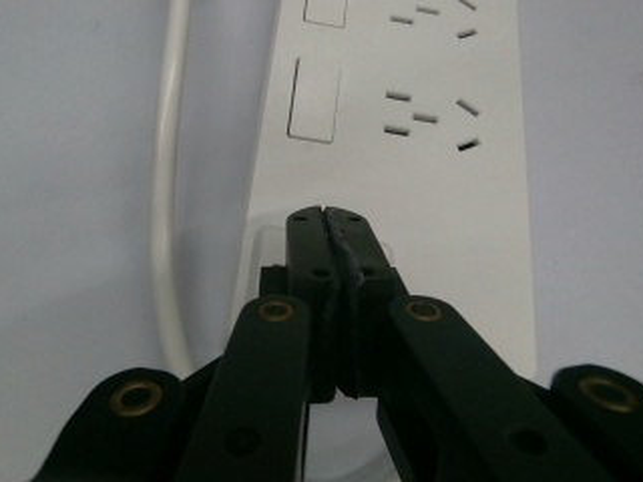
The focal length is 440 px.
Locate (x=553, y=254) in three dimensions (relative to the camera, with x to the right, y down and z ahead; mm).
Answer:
(83, 5, 162)

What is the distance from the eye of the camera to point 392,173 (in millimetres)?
132

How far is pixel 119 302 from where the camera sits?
0.426 ft

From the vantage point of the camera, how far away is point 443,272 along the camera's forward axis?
0.126 m

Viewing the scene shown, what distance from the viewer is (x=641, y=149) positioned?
0.606 ft

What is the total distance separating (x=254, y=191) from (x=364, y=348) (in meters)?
0.060

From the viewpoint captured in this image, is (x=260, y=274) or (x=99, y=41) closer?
(x=260, y=274)

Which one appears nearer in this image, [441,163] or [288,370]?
[288,370]

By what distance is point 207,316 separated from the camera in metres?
0.133

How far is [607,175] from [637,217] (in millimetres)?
19

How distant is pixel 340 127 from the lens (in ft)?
0.440

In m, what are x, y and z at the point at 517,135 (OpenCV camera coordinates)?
(0.063, -0.034, 0.145)

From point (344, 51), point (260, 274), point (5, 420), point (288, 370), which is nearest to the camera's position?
point (288, 370)

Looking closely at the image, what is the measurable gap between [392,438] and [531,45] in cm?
18.2

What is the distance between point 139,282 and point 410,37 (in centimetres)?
12.1

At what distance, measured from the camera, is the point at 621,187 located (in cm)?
17.7

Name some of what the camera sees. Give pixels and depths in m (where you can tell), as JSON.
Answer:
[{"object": "cable", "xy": [163, 201]}, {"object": "power strip", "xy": [441, 189], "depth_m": 0.133}, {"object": "rectangular switch", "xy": [316, 99], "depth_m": 0.136}]

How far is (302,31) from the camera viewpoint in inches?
5.62
